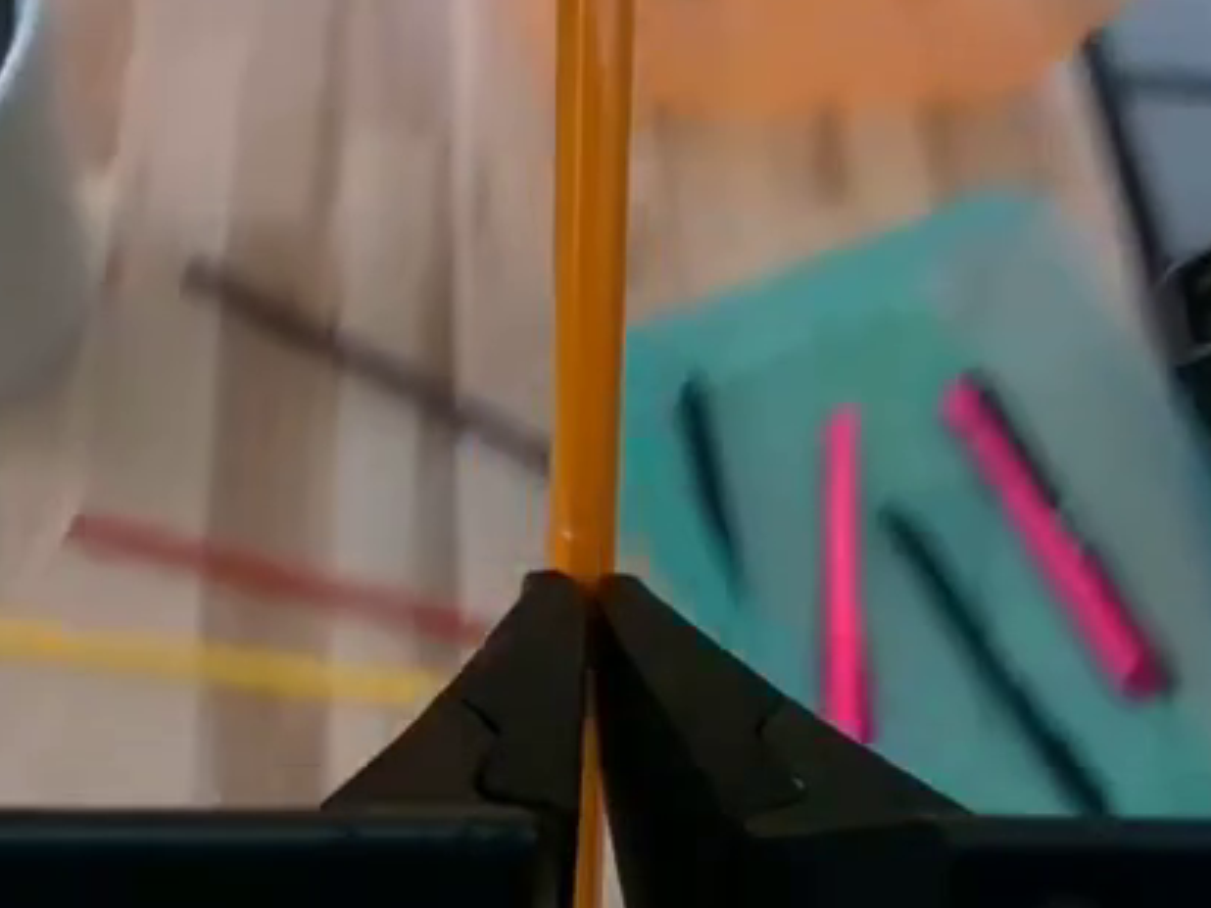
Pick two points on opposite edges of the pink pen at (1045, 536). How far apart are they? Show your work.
Actual size ≈ 14.0 cm
Edge pixels: (948, 392), (1152, 695)
Size in pixels = √((1152 − 948)² + (695 − 392)²) = 365 px
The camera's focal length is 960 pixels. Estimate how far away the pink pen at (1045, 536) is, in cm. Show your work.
Depth = focal length × actual size / size in pixels = 960 × 14.0 / 365 = 36.8 cm
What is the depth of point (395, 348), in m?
0.36
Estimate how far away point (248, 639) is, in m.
0.32
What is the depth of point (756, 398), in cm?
38.0
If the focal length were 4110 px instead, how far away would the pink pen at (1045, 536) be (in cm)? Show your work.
Depth = focal length × actual size / size in pixels = 4110 × 14.0 / 365 = 157.6 cm
